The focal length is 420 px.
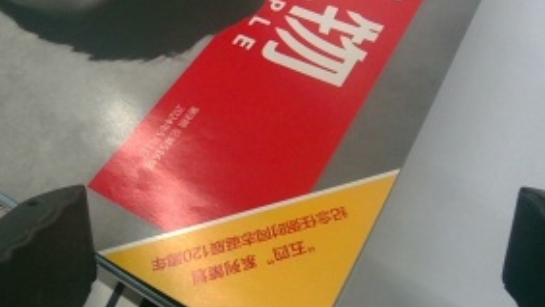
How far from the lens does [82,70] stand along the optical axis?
115 mm

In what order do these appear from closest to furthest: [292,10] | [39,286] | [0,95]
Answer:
[39,286]
[0,95]
[292,10]

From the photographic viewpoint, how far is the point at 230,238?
87 mm

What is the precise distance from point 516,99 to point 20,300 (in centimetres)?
16.8

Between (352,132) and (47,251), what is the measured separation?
69 millimetres

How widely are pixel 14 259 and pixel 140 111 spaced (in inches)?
2.05

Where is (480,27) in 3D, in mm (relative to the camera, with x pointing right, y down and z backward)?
(86, -52, -179)

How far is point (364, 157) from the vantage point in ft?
0.32

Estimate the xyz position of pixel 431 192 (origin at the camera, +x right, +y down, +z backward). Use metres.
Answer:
(0.052, 0.013, -0.139)

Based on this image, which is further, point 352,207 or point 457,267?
point 457,267

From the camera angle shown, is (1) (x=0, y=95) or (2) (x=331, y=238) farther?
(1) (x=0, y=95)

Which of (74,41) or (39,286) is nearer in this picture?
(39,286)

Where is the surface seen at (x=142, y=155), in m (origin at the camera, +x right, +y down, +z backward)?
(-0.031, 0.001, -0.097)

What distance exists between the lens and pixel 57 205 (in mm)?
72

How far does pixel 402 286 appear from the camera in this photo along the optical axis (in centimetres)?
12.3

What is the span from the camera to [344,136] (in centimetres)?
10.1

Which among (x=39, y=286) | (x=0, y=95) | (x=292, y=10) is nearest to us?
(x=39, y=286)

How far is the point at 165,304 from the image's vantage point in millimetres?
83

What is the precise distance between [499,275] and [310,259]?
71 mm

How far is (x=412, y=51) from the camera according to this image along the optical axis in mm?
121

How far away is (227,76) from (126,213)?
0.04m

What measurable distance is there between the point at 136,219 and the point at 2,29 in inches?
3.26

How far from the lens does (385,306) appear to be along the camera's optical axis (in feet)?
0.39
